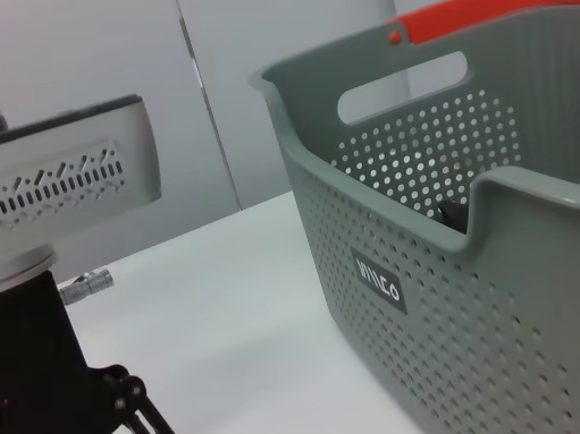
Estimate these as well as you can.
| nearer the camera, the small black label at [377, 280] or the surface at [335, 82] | small black label at [377, 280] |
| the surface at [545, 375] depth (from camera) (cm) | 24.9 |
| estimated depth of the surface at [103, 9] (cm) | 73.4 |
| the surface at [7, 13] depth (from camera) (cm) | 71.0 |
